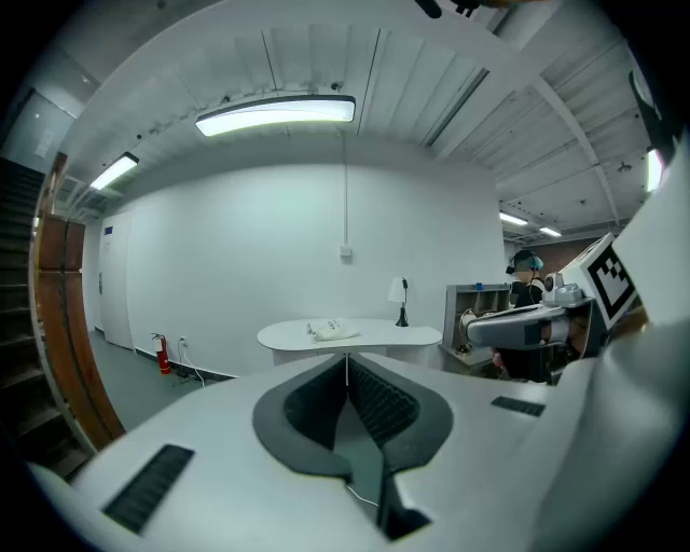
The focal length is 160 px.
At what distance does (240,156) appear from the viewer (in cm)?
129.4

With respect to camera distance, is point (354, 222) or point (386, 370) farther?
point (354, 222)

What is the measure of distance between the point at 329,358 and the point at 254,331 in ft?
4.952

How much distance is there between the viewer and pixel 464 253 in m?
1.449

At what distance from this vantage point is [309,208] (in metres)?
1.349

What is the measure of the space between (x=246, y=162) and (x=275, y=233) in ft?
2.880

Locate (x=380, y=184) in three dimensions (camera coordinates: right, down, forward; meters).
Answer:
(0.328, -0.855, 1.395)

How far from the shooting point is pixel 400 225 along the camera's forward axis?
1405 mm

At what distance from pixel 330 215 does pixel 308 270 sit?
0.514m

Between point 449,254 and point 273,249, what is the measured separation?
1646 millimetres

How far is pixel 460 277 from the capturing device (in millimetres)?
1444

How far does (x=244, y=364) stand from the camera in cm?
129.2

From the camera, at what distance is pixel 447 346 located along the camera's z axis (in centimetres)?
135.4

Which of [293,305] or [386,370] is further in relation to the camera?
[293,305]

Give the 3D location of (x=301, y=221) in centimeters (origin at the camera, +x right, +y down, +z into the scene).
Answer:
(-38.0, -46.9, 134.4)

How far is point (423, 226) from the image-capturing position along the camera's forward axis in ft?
4.659

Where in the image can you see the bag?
[328,328]
